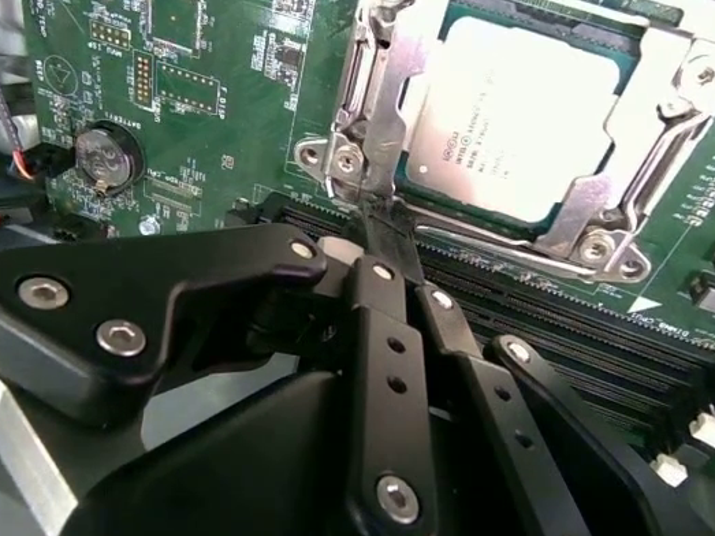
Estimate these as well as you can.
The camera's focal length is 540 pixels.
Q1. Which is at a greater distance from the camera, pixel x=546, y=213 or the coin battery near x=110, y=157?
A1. the coin battery near x=110, y=157

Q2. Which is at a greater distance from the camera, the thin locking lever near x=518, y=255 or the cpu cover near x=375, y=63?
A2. the thin locking lever

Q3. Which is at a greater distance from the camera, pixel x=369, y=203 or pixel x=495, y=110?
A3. pixel x=369, y=203

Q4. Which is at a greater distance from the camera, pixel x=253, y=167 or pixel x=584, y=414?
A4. pixel x=253, y=167

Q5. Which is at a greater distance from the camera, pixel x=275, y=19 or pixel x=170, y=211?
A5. pixel x=170, y=211

